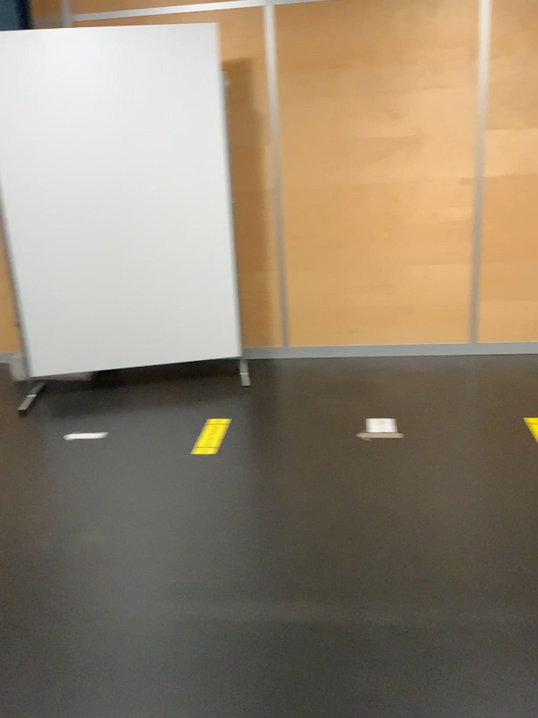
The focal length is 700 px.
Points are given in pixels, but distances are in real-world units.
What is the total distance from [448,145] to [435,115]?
0.18 metres

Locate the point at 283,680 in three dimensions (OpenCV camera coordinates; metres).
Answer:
(0.04, 0.86, 1.91)

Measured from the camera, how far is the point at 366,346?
442 cm

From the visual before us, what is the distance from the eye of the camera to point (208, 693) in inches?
74.2

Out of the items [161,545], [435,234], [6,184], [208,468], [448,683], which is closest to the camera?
[448,683]

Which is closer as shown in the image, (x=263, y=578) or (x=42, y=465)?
(x=263, y=578)

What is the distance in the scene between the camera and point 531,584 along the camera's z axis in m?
2.23

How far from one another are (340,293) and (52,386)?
5.97 feet

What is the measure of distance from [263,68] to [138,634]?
310 centimetres

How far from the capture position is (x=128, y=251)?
12.7 ft

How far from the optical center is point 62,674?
1985 mm

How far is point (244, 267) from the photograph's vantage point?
4333 millimetres

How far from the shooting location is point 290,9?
3835 millimetres

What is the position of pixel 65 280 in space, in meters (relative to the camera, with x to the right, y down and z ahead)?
(-1.12, -0.43, 3.86)

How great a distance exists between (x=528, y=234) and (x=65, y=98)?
2.67m

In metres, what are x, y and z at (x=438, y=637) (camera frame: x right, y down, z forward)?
(0.49, 0.80, 2.03)

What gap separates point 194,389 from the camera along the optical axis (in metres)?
4.03

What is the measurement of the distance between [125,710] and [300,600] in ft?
2.04

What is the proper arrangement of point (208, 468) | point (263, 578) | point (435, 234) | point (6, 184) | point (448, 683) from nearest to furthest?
point (448, 683) < point (263, 578) < point (208, 468) < point (6, 184) < point (435, 234)

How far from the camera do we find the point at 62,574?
2.41 metres

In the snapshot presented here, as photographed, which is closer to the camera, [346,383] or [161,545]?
[161,545]

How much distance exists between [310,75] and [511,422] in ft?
7.21

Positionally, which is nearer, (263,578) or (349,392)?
(263,578)
